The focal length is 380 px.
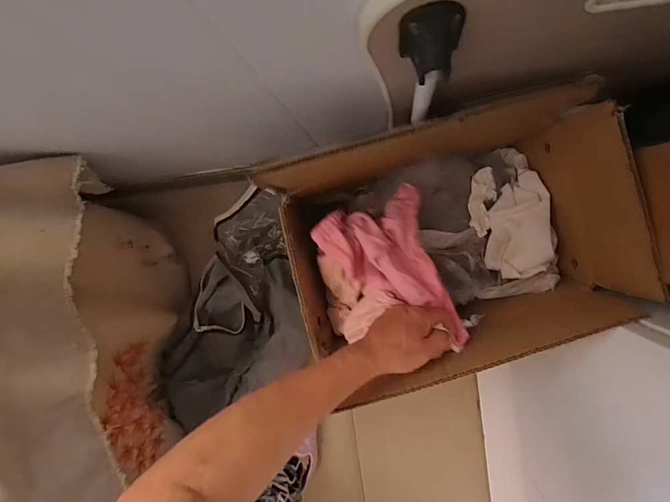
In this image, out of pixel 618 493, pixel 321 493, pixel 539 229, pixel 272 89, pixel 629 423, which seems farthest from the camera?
pixel 321 493

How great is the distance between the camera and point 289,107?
30.03 inches

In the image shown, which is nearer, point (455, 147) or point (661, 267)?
point (661, 267)

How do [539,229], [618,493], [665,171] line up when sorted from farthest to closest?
[539,229], [618,493], [665,171]

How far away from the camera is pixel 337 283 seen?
511mm

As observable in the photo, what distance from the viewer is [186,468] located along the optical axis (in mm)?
254

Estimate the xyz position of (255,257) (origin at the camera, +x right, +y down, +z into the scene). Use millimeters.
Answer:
(-145, 13, 726)

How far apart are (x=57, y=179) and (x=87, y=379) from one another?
0.261m

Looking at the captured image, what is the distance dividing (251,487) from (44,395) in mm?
356

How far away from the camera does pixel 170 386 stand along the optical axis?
769 millimetres

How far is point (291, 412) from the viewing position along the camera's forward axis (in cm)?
29.4

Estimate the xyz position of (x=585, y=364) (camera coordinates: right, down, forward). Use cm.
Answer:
(29.4, 13.3, 41.9)

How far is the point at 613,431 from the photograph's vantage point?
37.5 cm

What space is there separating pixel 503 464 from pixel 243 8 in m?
0.994

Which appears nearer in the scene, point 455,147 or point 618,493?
point 618,493

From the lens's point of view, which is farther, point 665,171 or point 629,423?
point 629,423

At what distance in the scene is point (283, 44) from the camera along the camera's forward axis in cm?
69.7

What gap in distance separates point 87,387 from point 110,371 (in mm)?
87

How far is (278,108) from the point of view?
2.481ft

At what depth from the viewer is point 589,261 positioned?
439 millimetres

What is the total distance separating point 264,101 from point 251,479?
65.1 centimetres

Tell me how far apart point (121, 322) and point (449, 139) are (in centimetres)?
59.5

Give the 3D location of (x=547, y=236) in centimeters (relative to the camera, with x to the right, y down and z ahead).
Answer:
(28.0, -2.0, 47.3)
